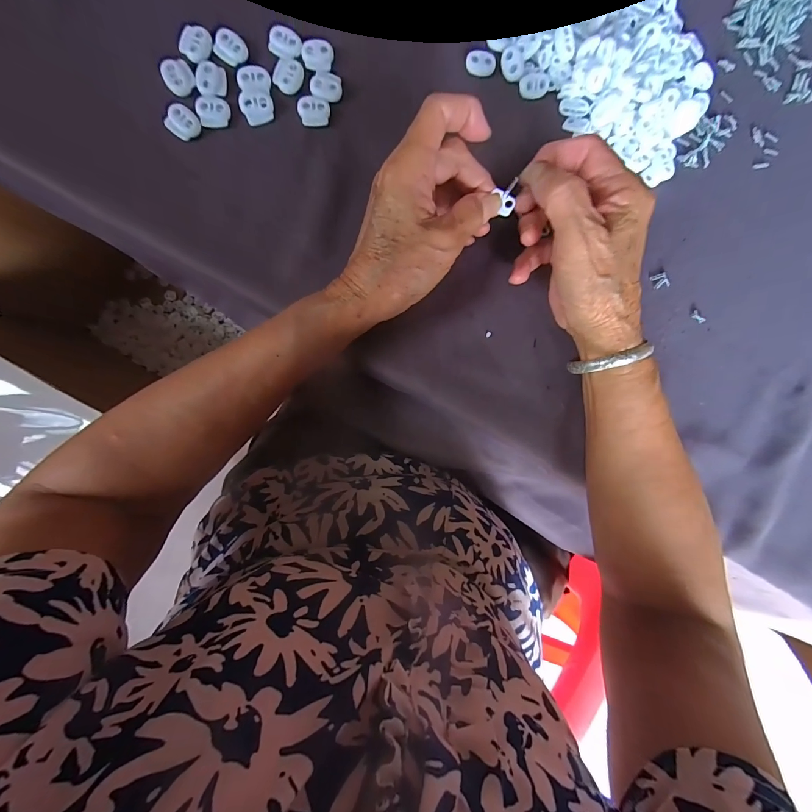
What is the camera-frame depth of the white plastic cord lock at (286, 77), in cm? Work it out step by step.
Edge pixels: (288, 58), (288, 95)
Actual size across the view ~ 2.6 cm
Apparent size = 95 - 58 = 37 px
Focal length ~ 370 px
Distance from the camera = focal length * actual size / apparent size = 370 * 2.6 / 37 = 26.0 cm
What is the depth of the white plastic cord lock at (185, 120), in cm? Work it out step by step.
Edge pixels: (166, 110), (200, 134)
Actual size across the view ~ 2.9 cm
Apparent size = sqrt((200 - 166)**2 + (134 - 110)**2) = 42 px
Distance from the camera = focal length * actual size / apparent size = 370 * 2.9 / 42 = 25.5 cm
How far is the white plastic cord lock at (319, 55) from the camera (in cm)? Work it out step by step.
Edge pixels: (317, 38), (317, 72)
Actual size across the view ~ 2.4 cm
Apparent size = 72 - 38 = 34 px
Distance from the camera = focal length * actual size / apparent size = 370 * 2.4 / 34 = 26.1 cm
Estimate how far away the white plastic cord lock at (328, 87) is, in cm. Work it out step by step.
Edge pixels: (309, 87), (342, 87)
Actual size across the view ~ 2.3 cm
Apparent size = 342 - 309 = 33 px
Distance from the camera = focal length * actual size / apparent size = 370 * 2.3 / 33 = 25.8 cm
